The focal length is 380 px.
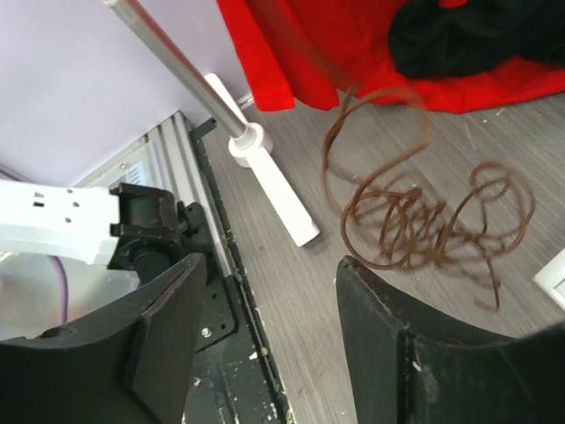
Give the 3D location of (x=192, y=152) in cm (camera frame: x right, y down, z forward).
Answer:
(-14.4, -9.6, 61.3)

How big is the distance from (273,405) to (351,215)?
0.699 feet

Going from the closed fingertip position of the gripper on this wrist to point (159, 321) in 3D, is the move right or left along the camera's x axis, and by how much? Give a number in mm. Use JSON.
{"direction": "left", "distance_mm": 24}

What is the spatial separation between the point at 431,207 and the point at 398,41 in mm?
207

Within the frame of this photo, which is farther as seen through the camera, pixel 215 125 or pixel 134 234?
pixel 215 125

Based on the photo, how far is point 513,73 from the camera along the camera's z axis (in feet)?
1.347

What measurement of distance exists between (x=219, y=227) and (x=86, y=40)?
32.7 centimetres

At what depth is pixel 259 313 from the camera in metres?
0.427

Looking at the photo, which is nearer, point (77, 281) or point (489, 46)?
point (489, 46)

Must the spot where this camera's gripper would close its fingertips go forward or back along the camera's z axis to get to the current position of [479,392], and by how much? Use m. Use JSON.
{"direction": "back", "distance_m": 0.098}

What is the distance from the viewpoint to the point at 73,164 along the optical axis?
67.4 cm

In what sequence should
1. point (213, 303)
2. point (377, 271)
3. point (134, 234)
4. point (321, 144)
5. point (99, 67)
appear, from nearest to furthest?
point (134, 234) → point (377, 271) → point (213, 303) → point (321, 144) → point (99, 67)

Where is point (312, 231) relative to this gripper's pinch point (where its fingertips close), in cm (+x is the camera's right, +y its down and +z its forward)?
(3.8, 0.2, 26.8)

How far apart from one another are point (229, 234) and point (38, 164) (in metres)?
0.400

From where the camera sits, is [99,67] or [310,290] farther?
[99,67]

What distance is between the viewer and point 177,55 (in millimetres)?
393

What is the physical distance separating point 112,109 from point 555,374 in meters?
0.689

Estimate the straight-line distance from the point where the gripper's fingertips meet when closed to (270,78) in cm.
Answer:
22.6

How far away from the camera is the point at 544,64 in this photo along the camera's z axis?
39.2 centimetres

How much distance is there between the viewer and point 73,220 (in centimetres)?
33.2

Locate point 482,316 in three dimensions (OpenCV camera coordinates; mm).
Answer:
(174, 91, 332)

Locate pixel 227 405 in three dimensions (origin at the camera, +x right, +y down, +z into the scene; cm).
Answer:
(-5.7, 20.1, 39.1)

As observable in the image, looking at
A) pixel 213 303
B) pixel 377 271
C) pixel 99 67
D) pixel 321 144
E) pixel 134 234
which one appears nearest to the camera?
pixel 134 234

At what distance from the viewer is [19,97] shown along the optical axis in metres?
0.556

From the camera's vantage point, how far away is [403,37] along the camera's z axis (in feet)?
1.488

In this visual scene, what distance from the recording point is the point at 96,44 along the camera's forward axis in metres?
0.542

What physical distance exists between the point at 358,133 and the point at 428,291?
8.41 inches
